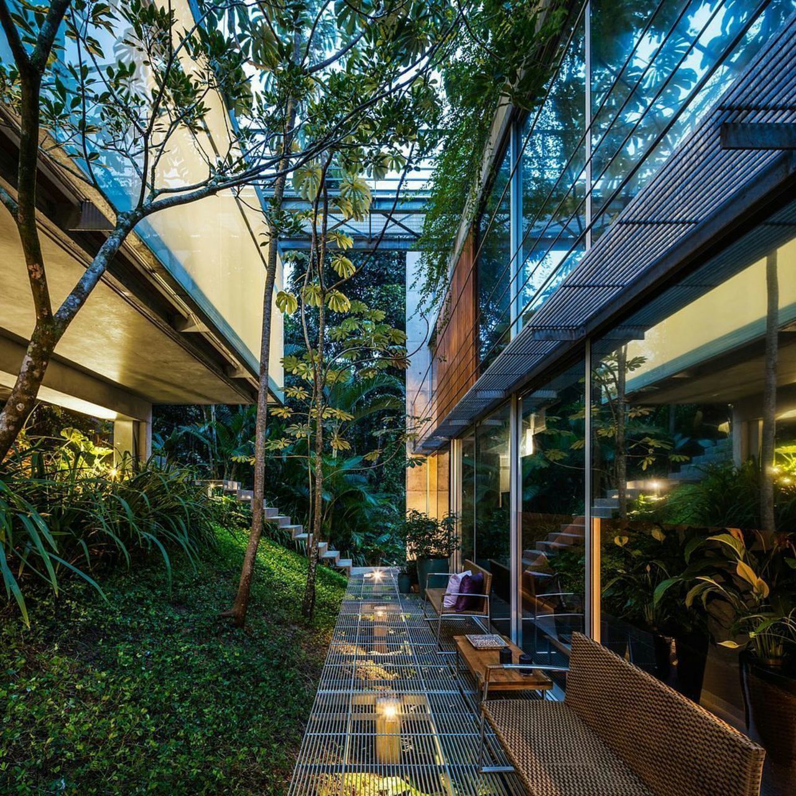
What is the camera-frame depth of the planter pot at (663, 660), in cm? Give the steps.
Edges: (664, 635), (667, 684)
Physical span parallel to the image plane ~ 23.9 cm
Apparent span = sqrt((667 - 664)**2 + (684 - 635)**2) = 49 px
Focal length ~ 570 px
Distance = focal length * physical span / apparent span = 570 * 23.9 / 49 = 278.0 cm
